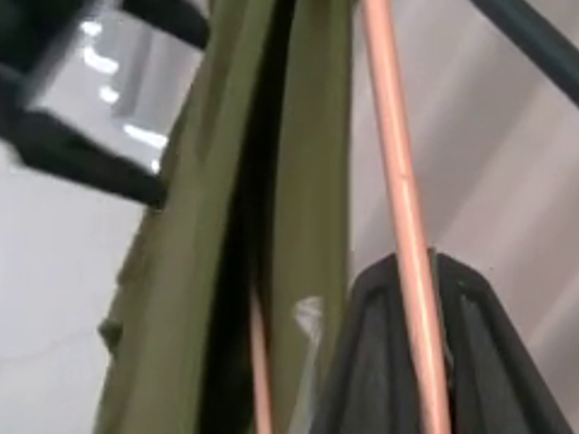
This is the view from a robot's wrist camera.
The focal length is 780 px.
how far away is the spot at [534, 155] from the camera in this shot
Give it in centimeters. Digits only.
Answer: 126.1
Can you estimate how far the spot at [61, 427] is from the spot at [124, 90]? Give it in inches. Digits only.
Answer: 42.9
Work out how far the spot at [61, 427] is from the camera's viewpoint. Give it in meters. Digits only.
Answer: 1.440
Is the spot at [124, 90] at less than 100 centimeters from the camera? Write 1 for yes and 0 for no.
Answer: 0
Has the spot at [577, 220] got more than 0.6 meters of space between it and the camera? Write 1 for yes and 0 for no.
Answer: 1
